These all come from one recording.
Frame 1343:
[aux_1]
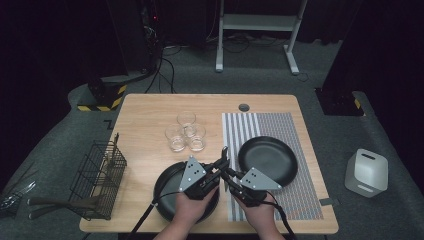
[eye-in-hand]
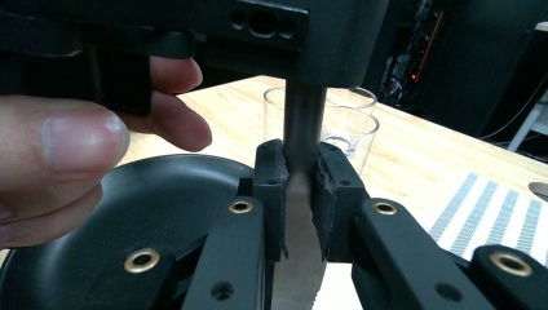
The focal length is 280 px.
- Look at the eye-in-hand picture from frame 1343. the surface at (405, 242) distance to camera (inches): 2.8
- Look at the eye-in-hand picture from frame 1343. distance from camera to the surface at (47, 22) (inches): 1.6
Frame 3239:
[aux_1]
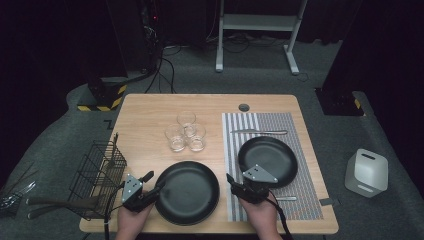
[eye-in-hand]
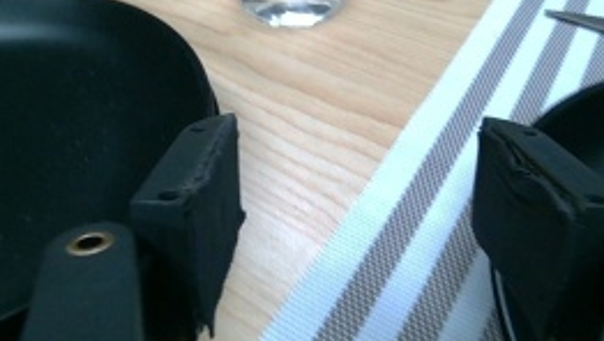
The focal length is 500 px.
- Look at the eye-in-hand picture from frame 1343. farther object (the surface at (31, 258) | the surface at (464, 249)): surface at (464, 249)
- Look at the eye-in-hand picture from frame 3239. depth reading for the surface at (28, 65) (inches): 8.9
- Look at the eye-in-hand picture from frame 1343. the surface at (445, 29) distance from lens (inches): 65.4
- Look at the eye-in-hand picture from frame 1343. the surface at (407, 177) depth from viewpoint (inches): 14.2
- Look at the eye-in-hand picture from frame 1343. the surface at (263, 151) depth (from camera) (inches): 4.6
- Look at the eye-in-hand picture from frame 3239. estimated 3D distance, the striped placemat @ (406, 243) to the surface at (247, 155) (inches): 3.0
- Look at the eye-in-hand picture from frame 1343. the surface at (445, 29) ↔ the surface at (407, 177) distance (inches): 68.5
